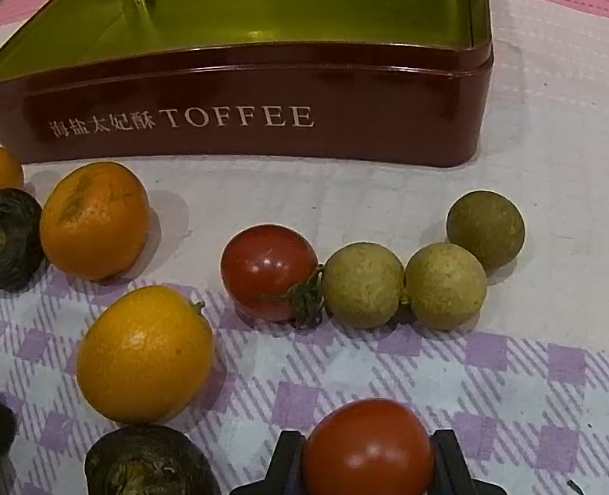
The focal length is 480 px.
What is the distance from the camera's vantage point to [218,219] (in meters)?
0.173

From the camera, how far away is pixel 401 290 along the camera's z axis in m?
0.129

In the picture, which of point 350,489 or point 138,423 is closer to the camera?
point 350,489

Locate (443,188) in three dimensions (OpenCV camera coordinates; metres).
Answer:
(0.049, -0.022, 0.168)

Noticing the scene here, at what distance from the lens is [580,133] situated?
0.590 ft

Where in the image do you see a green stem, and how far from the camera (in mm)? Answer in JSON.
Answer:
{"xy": [307, 300], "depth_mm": 134}

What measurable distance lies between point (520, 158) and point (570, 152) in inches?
0.95

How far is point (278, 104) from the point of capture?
0.539 ft

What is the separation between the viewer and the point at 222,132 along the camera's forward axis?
18.1 cm

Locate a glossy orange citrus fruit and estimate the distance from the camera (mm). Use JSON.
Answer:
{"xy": [144, 353], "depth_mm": 113}

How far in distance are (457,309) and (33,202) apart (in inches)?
6.27

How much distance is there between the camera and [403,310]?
5.55 inches

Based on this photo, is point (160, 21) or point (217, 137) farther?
point (160, 21)

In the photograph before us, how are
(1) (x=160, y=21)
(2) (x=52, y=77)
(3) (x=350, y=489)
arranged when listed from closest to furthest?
(3) (x=350, y=489), (2) (x=52, y=77), (1) (x=160, y=21)

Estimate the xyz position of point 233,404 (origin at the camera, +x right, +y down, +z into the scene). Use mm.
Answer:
(-21, 44, 132)

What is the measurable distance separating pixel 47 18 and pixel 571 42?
295mm

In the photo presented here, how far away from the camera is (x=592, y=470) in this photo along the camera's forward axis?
10.5 cm

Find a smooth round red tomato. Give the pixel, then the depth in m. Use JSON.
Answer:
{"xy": [368, 457], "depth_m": 0.094}

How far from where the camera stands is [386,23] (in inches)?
9.55

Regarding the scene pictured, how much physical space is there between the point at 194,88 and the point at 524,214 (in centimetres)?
12.5
